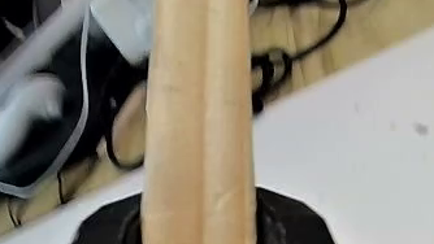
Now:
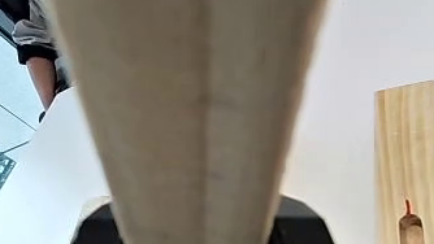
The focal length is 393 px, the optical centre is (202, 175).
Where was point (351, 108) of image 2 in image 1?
out of view
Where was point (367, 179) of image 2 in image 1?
out of view
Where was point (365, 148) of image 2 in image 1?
out of view
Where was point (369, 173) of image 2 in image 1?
out of view
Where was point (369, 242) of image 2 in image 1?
out of view
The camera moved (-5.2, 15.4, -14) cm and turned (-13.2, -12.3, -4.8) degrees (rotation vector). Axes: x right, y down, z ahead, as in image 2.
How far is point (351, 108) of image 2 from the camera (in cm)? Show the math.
Same point in image 1: out of view, so can't triangulate
Estimated depth ≈ 28.7 cm
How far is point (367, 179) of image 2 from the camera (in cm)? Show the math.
Same point in image 1: out of view, so can't triangulate
Estimated depth ≈ 24.5 cm
